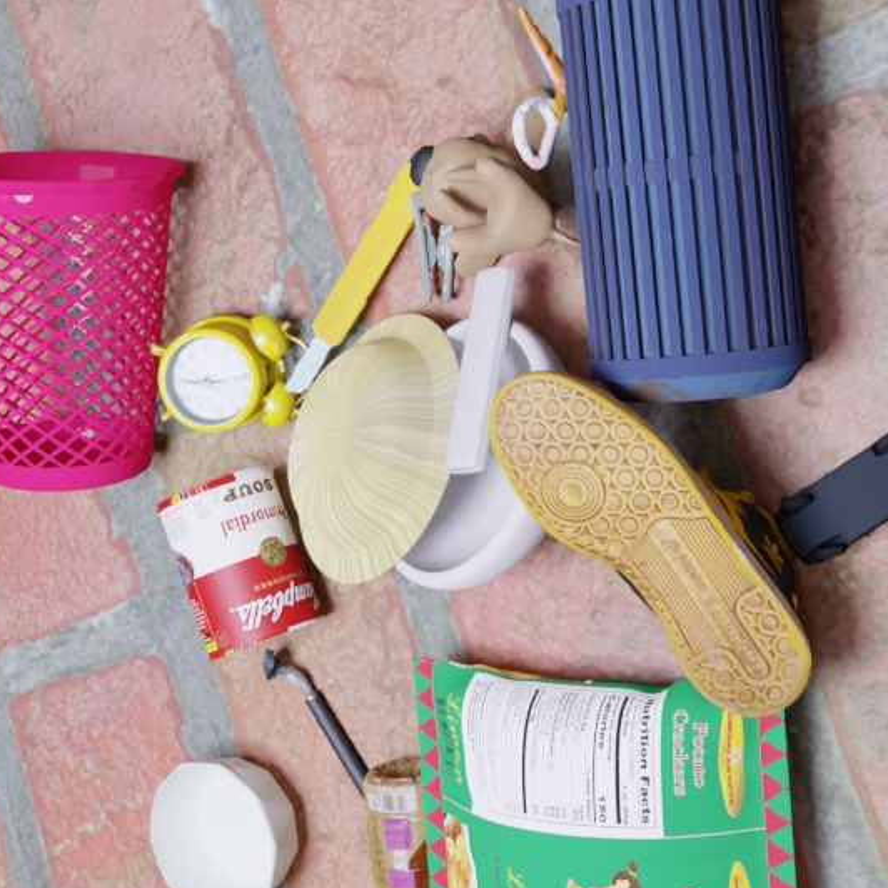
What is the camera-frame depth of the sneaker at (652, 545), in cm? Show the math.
Edge pixels: (506, 383), (803, 691)
Real size parallel to the image plane ~ 24.9 cm
Size in the image = sqrt((803 - 506)**2 + (691 - 383)**2) = 428 px
Focal length ~ 1530 px
Distance from the camera = focal length * real size / size in the image = 1530 * 24.9 / 428 = 89.0 cm
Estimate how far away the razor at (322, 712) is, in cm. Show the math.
Edge pixels: (264, 650), (368, 775)
Real size parallel to the image plane ~ 11.7 cm
Size in the image = sqrt((368 - 264)**2 + (775 - 650)**2) = 163 px
Distance from the camera = focal length * real size / size in the image = 1530 * 11.7 / 163 = 109.8 cm
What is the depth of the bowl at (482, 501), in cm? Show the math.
Edge pixels: (546, 342), (428, 588)
Real size parallel to the image plane ~ 17.4 cm
Size in the image = sqrt((546 - 428)**2 + (588 - 342)**2) = 273 px
Distance from the camera = focal length * real size / size in the image = 1530 * 17.4 / 273 = 97.5 cm
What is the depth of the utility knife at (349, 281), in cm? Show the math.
Edge pixels: (420, 174), (294, 393)
Real size parallel to the image plane ~ 17.4 cm
Size in the image = sqrt((420 - 294)**2 + (393 - 174)**2) = 253 px
Distance from the camera = focal length * real size / size in the image = 1530 * 17.4 / 253 = 105.2 cm
